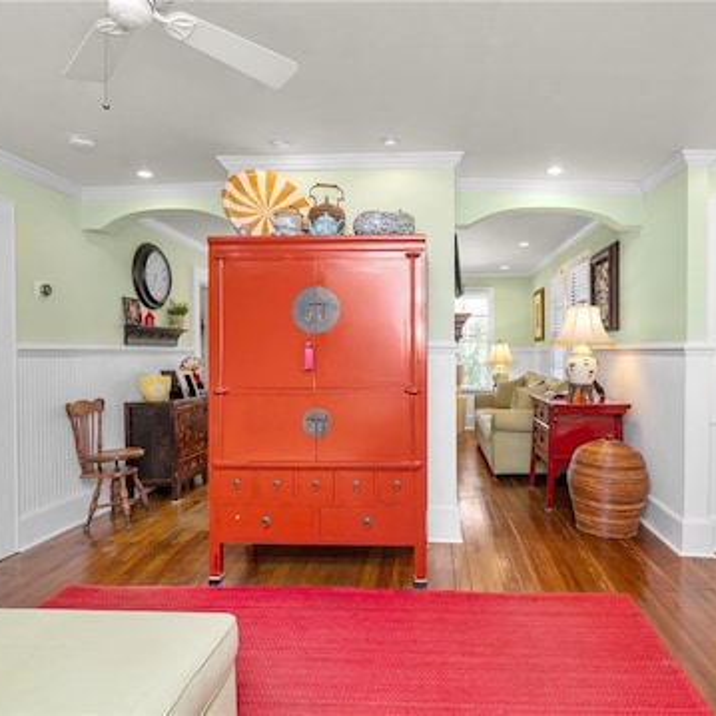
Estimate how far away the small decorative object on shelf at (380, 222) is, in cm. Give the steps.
Edges: (353, 222), (415, 222)
Real span ≈ 33.0 cm
Span in the image = 415 − 353 = 62 px
Focal length ≈ 530 px
Distance from the camera = focal length × real span ÷ span in the image = 530 × 33.0 ÷ 62 = 282.1 cm
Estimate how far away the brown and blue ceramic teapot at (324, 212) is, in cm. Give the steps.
Edges: (326, 182), (326, 235)
Real span ≈ 28.1 cm
Span in the image = 235 − 182 = 53 px
Distance from the camera = focal length × real span ÷ span in the image = 530 × 28.1 ÷ 53 = 281.0 cm
